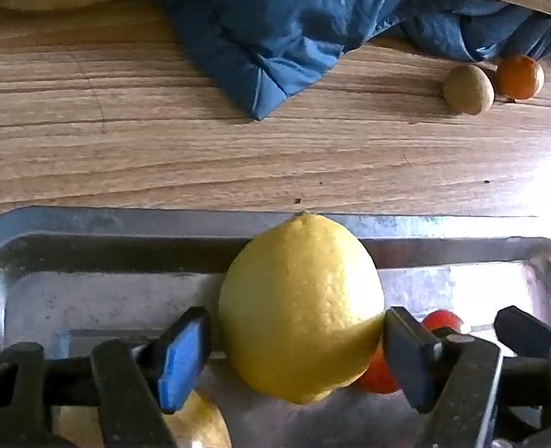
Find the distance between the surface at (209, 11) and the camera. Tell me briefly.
About 20.1cm from the camera.

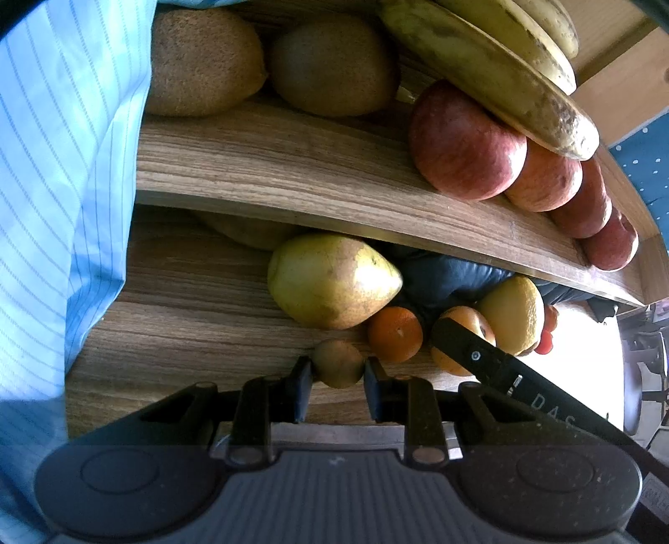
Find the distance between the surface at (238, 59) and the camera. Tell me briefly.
About 9.4cm from the camera.

